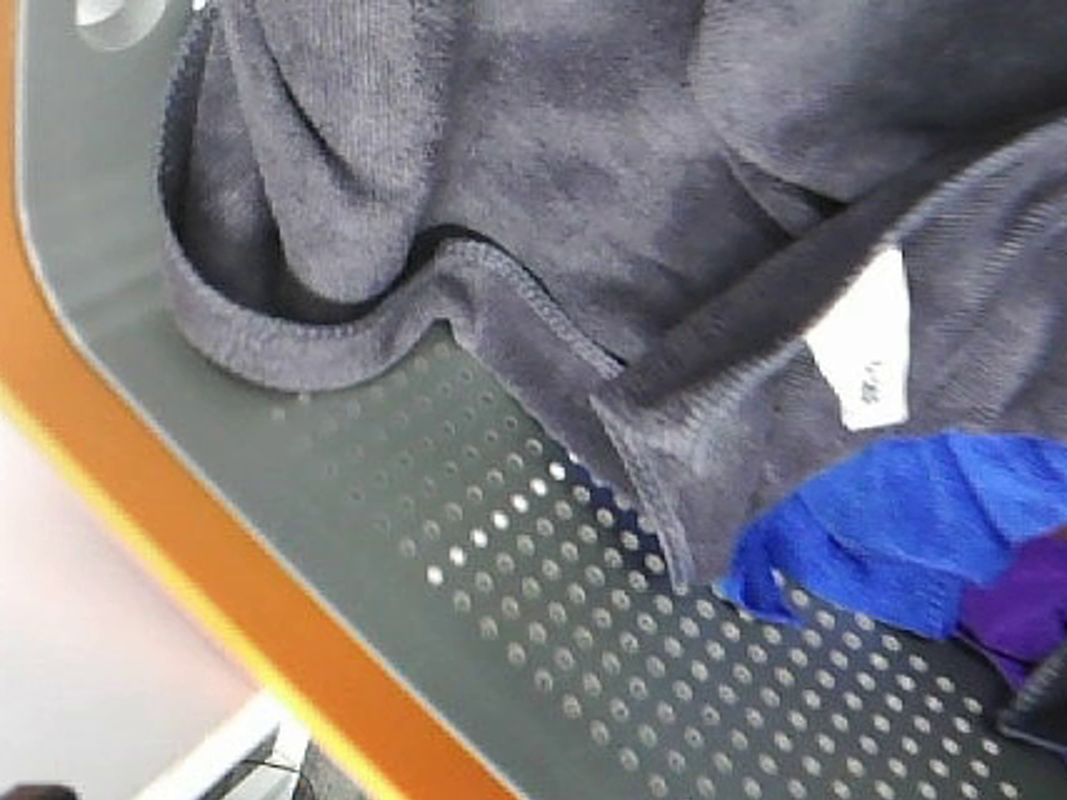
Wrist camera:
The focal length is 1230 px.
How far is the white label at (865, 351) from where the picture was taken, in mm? Approximately 255 millimetres.
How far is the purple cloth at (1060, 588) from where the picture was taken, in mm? Approximately 362 millimetres.
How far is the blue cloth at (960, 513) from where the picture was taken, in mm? Approximately 329 millimetres.
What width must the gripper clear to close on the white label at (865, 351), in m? Approximately 0.021 metres.
